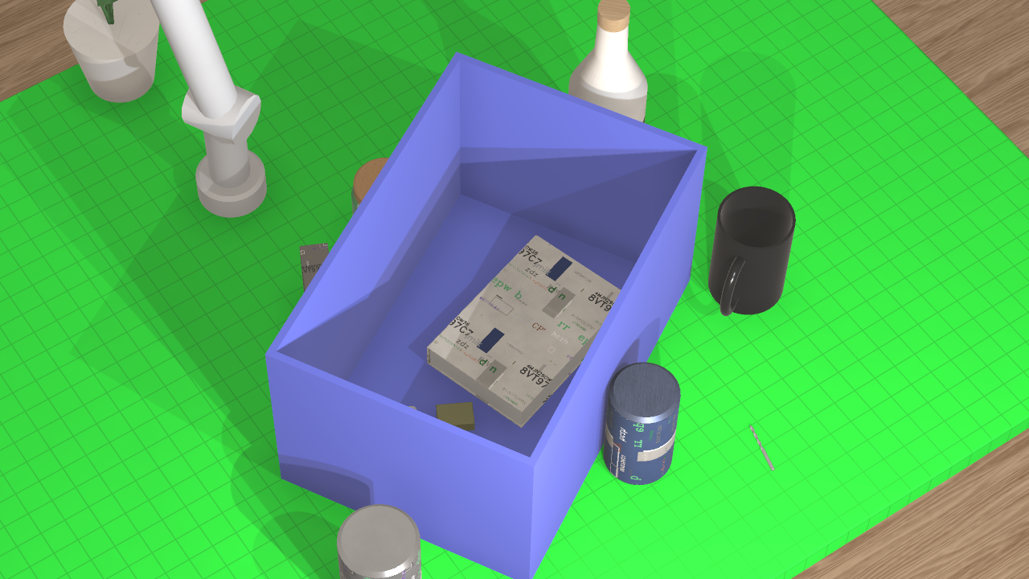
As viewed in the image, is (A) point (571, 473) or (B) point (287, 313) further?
(B) point (287, 313)

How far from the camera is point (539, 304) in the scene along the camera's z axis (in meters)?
2.406

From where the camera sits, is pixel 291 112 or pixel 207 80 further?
pixel 291 112

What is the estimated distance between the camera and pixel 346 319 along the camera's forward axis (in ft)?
7.583

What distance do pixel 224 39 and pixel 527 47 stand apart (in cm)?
32.5

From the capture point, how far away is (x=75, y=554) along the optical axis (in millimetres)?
2282

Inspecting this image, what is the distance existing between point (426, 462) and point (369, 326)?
0.256m

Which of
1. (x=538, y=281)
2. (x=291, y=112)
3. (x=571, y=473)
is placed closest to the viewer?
(x=571, y=473)

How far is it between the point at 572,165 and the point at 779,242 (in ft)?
0.703

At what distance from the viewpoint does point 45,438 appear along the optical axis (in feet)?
7.713

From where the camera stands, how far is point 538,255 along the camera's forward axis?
8.001 feet

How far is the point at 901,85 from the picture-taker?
2.608 m

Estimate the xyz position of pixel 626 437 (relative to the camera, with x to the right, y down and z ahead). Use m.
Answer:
(0.103, 0.136, 2.261)

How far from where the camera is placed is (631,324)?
226.0 cm

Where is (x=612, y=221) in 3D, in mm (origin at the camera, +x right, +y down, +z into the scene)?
(97, -67, 2433)

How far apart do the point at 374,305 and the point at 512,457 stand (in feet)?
1.114

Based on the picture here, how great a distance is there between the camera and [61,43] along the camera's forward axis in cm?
370.6

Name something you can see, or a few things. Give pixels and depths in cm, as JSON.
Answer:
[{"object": "book", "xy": [524, 330], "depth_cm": 238.9}, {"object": "mug", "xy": [748, 267], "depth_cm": 237.4}]
